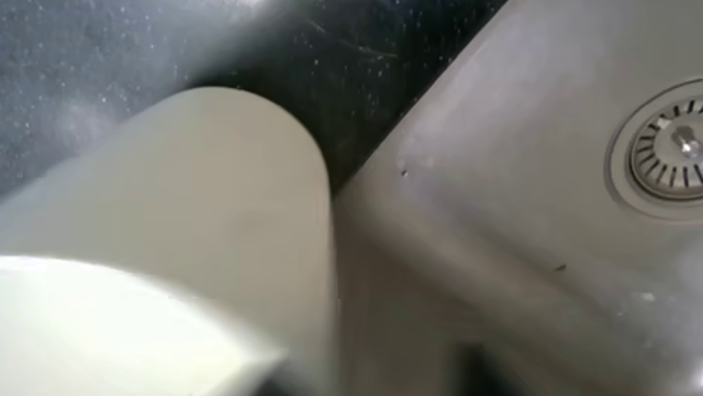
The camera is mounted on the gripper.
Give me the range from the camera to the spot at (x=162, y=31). In camera coordinates, the spot at (x=162, y=31) has a depth of 13.3 cm.
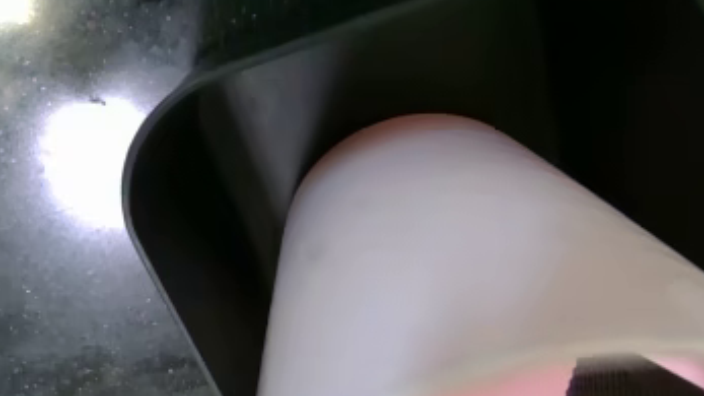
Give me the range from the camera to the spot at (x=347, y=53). In camera coordinates, the spot at (x=347, y=53) has a depth of 13.6 cm.
